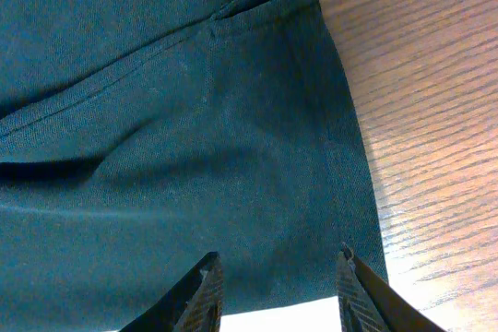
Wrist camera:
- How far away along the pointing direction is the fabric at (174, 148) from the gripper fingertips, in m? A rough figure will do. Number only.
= 0.07
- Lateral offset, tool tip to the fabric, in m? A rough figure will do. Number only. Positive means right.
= -0.05
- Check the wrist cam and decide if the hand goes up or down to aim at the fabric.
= up
